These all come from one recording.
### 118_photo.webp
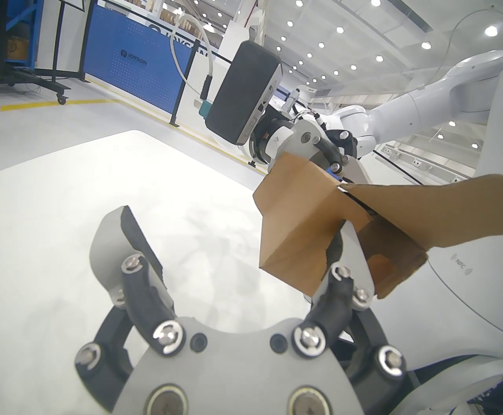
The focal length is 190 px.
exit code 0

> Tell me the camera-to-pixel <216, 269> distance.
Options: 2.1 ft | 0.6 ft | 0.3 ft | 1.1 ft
1.1 ft
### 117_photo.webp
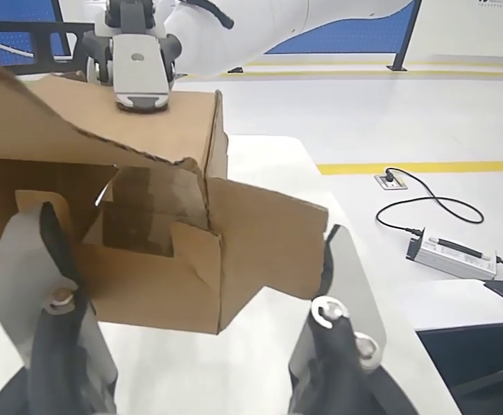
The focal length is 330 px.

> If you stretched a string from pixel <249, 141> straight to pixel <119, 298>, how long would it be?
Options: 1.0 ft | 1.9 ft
1.9 ft
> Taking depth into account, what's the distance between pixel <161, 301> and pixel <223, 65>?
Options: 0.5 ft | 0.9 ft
0.9 ft
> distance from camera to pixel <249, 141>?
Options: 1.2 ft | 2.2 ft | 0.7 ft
2.2 ft
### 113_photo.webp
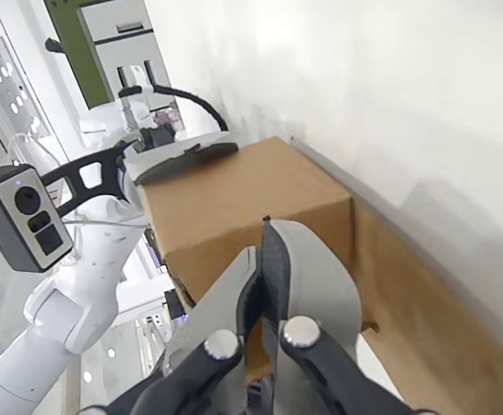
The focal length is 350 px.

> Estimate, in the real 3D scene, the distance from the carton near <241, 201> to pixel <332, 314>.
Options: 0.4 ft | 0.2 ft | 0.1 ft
0.2 ft
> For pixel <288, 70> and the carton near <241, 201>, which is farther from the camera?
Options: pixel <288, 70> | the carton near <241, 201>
pixel <288, 70>
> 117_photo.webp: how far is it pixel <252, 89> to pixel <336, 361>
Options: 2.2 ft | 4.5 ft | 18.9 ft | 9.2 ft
9.2 ft
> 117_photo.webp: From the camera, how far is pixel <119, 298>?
0.4 ft
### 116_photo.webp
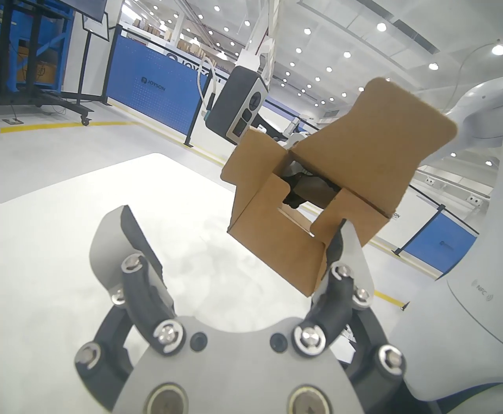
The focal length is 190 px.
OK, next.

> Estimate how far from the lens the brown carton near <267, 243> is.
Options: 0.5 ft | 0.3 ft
0.5 ft
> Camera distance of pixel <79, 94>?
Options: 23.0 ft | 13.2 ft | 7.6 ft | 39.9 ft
7.6 ft
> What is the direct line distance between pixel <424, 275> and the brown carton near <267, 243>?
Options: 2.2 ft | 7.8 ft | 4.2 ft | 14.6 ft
14.6 ft
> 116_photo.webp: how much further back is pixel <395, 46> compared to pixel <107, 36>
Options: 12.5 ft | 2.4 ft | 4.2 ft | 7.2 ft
4.2 ft
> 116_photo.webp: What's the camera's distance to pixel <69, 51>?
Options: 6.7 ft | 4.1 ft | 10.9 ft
6.7 ft
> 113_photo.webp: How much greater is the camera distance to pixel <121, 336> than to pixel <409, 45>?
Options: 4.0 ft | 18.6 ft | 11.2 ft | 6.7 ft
18.6 ft
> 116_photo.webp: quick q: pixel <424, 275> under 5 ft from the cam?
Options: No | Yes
No
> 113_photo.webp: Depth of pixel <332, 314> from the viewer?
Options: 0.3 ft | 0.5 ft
0.3 ft
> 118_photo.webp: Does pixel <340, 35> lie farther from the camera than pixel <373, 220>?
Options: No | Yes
Yes
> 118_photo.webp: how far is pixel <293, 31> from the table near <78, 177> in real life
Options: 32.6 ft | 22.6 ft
22.6 ft
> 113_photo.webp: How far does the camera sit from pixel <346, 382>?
0.2 ft
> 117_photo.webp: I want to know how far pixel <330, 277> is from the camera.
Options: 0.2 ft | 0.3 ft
0.3 ft
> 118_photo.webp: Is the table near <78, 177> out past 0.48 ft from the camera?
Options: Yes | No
Yes
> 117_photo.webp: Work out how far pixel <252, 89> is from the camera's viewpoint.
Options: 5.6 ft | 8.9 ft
8.9 ft
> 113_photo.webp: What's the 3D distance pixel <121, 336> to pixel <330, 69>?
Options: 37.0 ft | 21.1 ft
21.1 ft
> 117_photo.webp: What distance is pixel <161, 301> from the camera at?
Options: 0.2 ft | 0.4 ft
0.4 ft
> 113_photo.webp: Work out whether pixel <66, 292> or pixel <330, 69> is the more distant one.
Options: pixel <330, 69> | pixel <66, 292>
pixel <66, 292>
